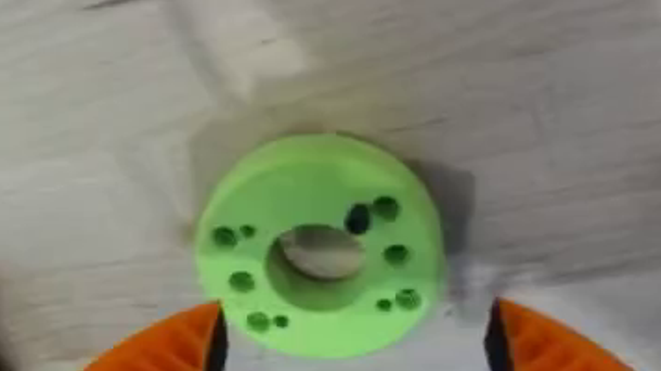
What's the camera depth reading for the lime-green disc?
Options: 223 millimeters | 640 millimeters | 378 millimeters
223 millimeters
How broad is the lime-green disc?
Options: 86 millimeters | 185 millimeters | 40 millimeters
86 millimeters
